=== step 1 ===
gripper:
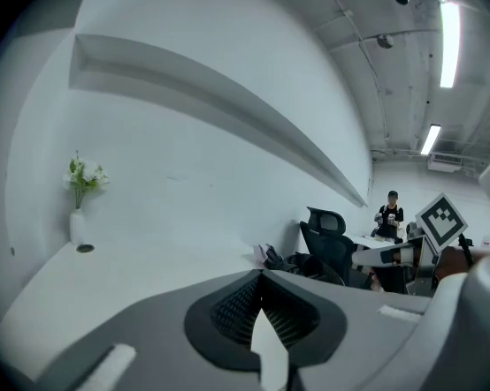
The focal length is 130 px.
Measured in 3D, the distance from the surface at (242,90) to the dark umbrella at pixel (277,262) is 72.3 centimeters.
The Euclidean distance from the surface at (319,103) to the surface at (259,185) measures 82.8 centimeters.
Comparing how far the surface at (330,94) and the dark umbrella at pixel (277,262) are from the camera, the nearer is the dark umbrella at pixel (277,262).
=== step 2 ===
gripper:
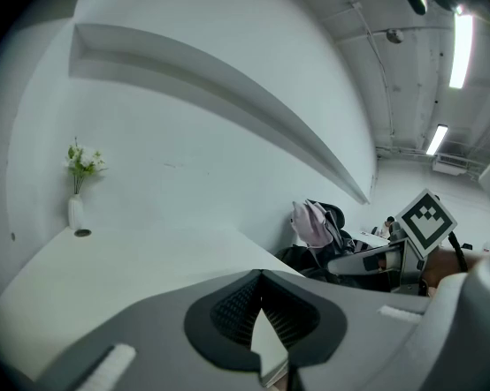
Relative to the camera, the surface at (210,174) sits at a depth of 62.4 centimeters.
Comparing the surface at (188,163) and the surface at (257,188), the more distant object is the surface at (257,188).
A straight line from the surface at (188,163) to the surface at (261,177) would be 41.6 centimeters long.
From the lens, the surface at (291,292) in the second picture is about 6.6 centimeters away.
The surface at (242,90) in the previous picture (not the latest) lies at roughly 50.8 centimeters from the camera.
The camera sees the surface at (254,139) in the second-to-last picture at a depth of 73.3 centimeters.
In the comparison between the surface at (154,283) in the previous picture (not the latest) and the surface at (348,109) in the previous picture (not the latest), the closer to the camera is the surface at (154,283) in the previous picture (not the latest).
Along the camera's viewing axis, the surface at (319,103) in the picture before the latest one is 84.4 centimeters out.
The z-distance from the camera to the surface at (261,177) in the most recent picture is 78.9 centimeters.
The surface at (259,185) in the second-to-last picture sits 78.4 centimeters from the camera.
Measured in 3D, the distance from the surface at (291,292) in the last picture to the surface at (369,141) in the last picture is 321.0 centimeters.
